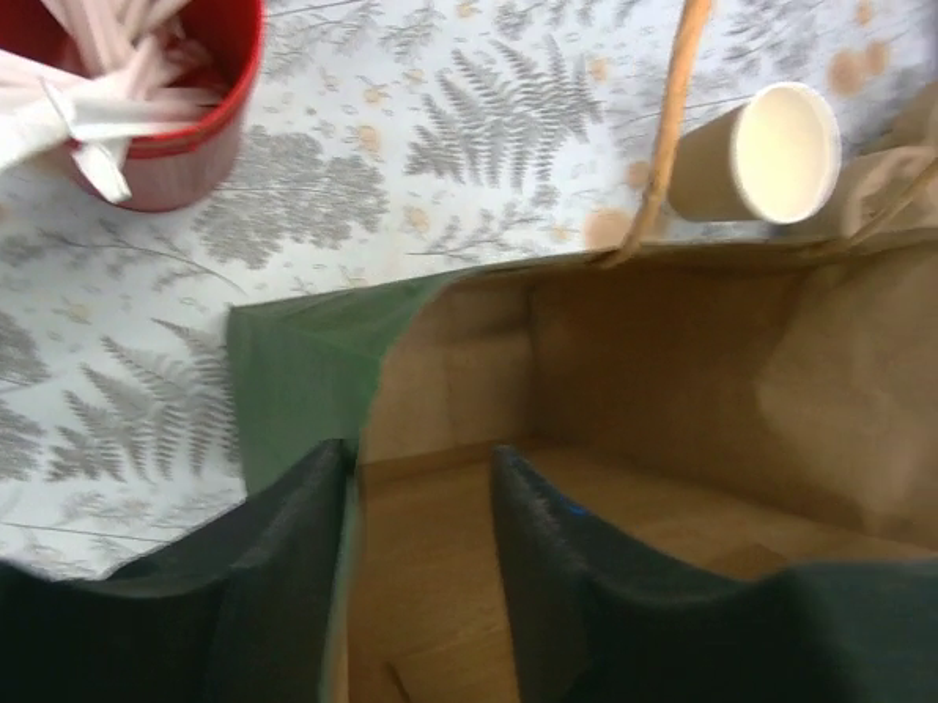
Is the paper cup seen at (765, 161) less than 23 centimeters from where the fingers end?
No.
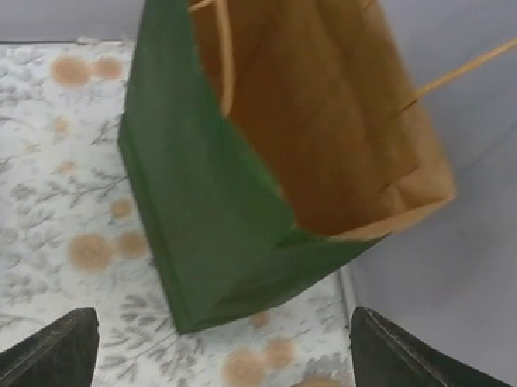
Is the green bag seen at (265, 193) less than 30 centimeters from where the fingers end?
Yes.
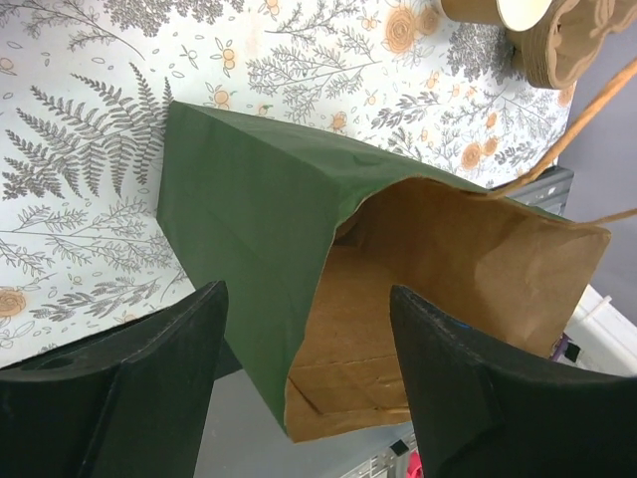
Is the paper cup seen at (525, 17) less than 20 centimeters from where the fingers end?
No.
